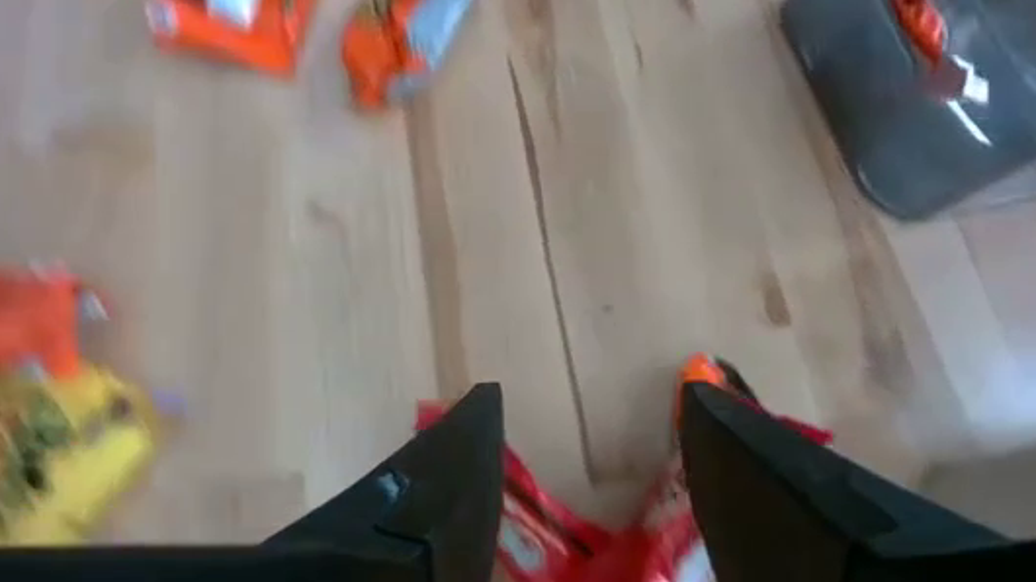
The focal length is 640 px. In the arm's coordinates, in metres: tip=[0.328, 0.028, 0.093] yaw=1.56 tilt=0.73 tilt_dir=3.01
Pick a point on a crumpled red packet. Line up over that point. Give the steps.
Crumpled red packet: pixel (591, 559)
Spot straight below the gripper: (547, 478)
Gap right in the image ≈ 0.010 m
Gap up in the image ≈ -0.024 m
Image right, in the arm's axes = (cos(yaw), sin(yaw)) = (cos(1.56), sin(1.56)) = (0.011, 1.000)
Image up, in the arm's axes = (-sin(yaw), cos(yaw)) = (-1.000, 0.011)
Move = gap right · image right + gap up · image up = 0.010 · (0.011, 1.000) + (-0.024) · (-1.000, 0.011) = (0.024, 0.010) m
Goal = tip + move = (0.328, 0.028) + (0.024, 0.010) = (0.352, 0.038) m
Length of the move = √(0.024² + 0.010²) = 0.026 m
Already lined up (within 0.02 m)? 0.026 ≥ 0.02, so no
